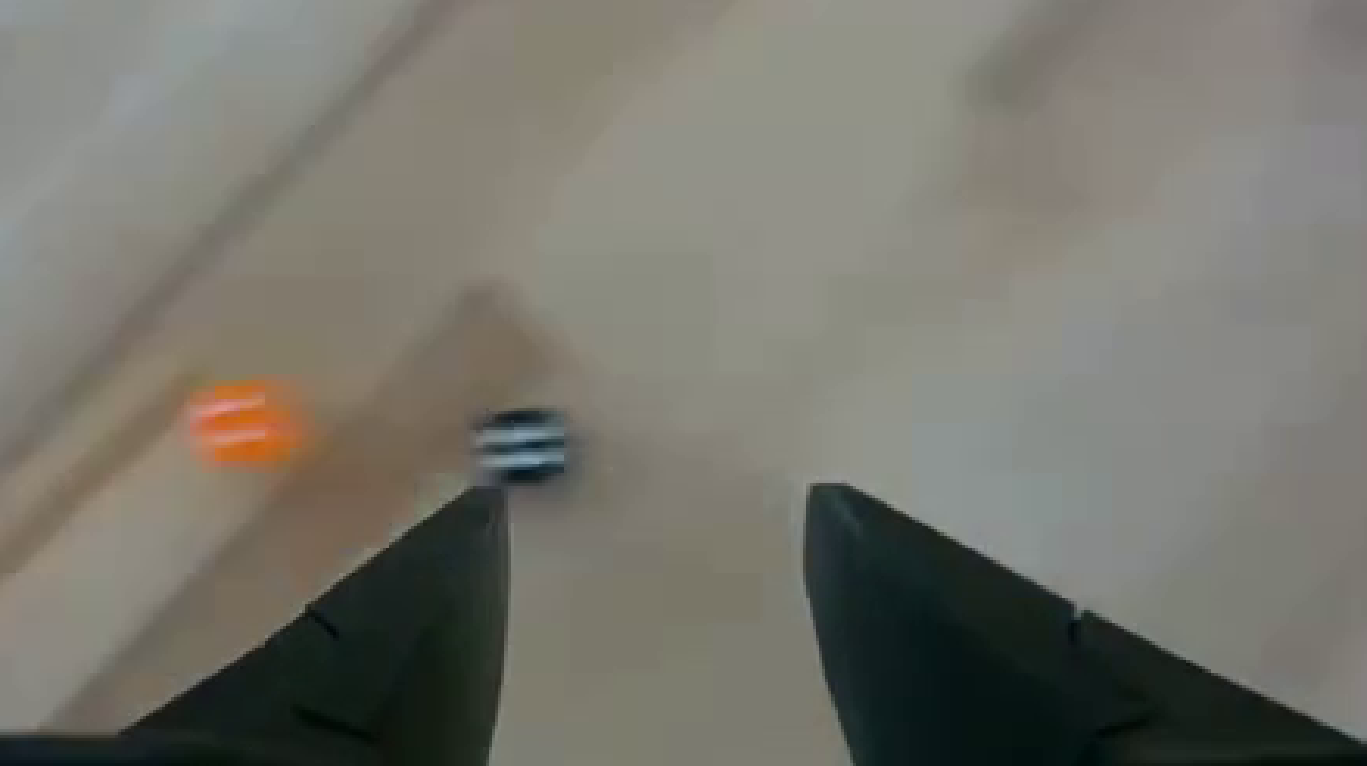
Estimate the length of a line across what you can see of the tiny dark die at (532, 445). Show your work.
True size: about 1.7 cm
Endpoints: (478, 452), (568, 441)
Size in pixels = sqrt((568 - 478)^2 + (452 - 441)^2) = 91 px
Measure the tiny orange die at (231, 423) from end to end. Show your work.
True size: about 2.1 cm
Endpoints: (188, 423), (297, 423)
Size in pixels = 297 - 188 = 109 px
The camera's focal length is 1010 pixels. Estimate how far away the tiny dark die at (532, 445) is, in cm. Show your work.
Distance = focal length * true size / size in pixels = 1010 * 1.7 / 91 = 18.9 cm
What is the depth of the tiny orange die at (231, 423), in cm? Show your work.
Distance = focal length * true size / size in pixels = 1010 * 2.1 / 109 = 19.5 cm
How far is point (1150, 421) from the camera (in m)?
0.20
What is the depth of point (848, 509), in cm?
9.8
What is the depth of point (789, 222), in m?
0.21
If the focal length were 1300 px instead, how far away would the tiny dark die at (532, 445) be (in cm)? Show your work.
Distance = focal length * true size / size in pixels = 1300 * 1.7 / 91 = 24.3 cm
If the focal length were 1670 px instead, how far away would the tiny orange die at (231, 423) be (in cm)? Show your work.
Distance = focal length * true size / size in pixels = 1670 * 2.1 / 109 = 32.2 cm
